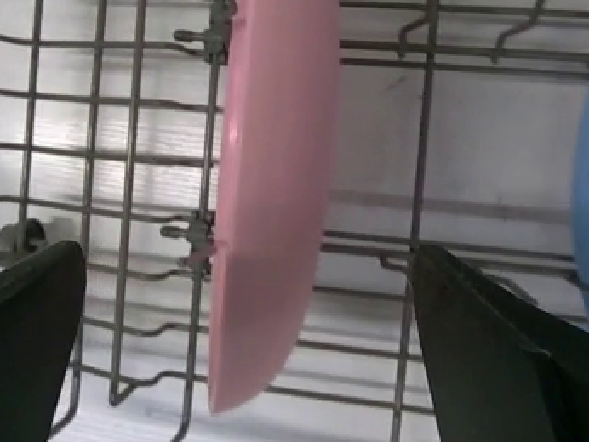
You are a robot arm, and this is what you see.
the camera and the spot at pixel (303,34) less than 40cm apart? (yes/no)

Yes

